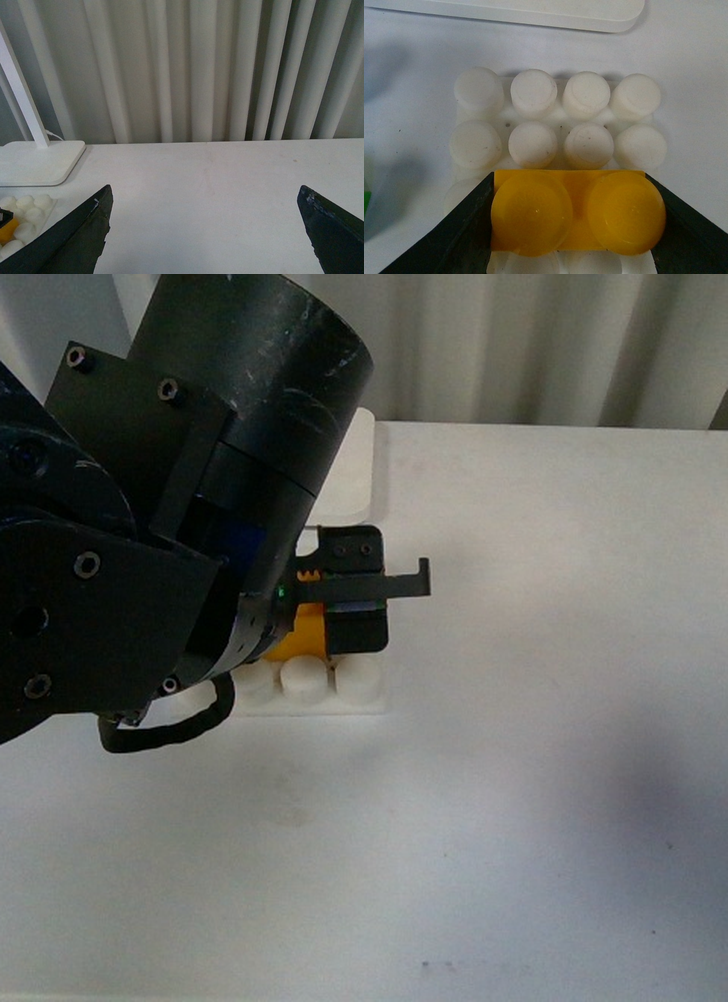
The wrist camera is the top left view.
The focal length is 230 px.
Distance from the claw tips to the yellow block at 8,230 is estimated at 38.7 centimeters.
